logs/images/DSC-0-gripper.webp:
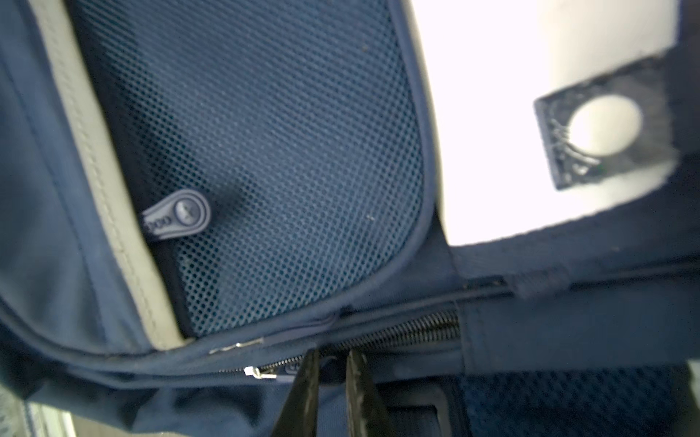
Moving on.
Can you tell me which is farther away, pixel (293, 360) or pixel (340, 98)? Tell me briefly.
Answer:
Pixel (293, 360) is the farther one.
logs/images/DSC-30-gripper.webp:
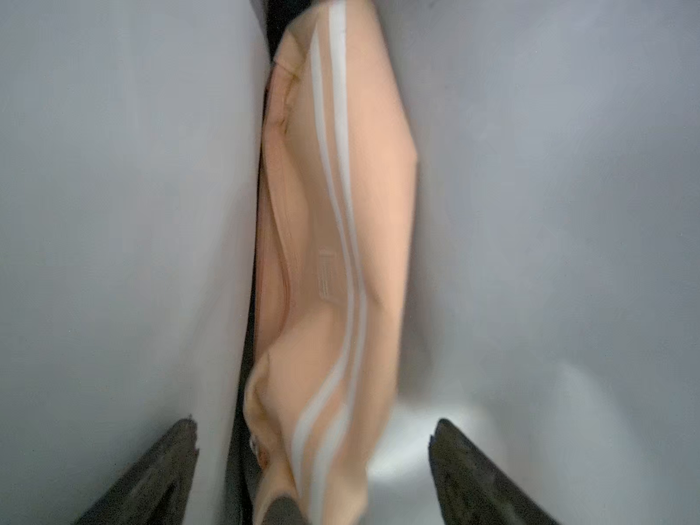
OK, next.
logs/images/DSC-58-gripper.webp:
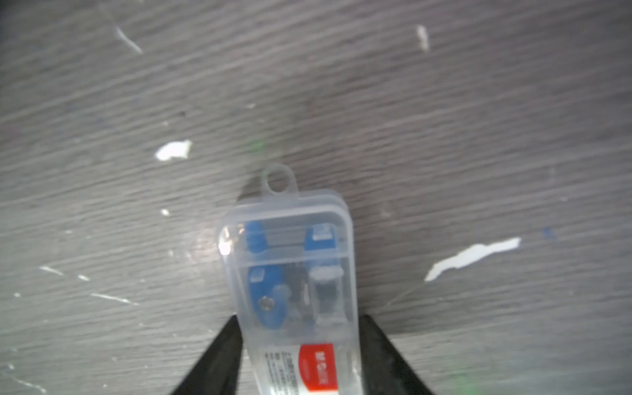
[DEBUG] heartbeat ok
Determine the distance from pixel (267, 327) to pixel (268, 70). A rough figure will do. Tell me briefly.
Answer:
Approximately 0.08 metres.
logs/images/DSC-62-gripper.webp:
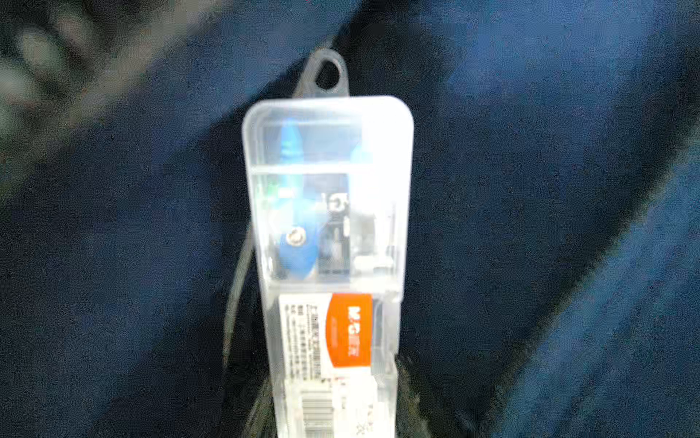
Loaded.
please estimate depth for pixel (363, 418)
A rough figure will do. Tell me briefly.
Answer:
Its depth is about 0.09 metres.
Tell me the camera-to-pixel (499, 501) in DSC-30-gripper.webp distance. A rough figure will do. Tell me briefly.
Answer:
Estimated at 0.07 metres.
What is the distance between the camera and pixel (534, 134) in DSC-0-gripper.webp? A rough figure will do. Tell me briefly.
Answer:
Close to 0.06 metres.
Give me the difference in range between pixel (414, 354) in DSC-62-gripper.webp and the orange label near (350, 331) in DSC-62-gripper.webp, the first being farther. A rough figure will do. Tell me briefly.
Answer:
Around 0.03 metres deeper.
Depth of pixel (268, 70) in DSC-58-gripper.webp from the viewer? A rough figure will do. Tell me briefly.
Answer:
Estimated at 0.06 metres.
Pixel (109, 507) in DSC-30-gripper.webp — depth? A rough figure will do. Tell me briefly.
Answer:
Pixel (109, 507) in DSC-30-gripper.webp sits about 0.06 metres away.
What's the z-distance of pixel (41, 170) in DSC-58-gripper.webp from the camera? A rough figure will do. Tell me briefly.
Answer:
Somewhere near 0.08 metres.
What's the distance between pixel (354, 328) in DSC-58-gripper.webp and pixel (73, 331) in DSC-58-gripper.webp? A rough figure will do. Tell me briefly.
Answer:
About 0.13 metres, straight-line.
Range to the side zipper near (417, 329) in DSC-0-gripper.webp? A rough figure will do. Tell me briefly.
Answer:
That's 0.09 metres.
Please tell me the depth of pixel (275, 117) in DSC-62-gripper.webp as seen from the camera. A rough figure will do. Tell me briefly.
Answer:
0.07 metres, roughly.
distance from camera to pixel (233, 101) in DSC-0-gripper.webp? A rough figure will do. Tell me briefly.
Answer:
Looks like 0.07 metres.
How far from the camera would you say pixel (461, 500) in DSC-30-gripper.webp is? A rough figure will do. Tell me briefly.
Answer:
Its depth is about 0.08 metres.
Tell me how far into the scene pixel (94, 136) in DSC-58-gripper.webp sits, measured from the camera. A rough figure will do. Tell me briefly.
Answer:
Roughly 0.07 metres.
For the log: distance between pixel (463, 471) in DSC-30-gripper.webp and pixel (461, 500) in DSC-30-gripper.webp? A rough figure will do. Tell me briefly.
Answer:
0.01 metres
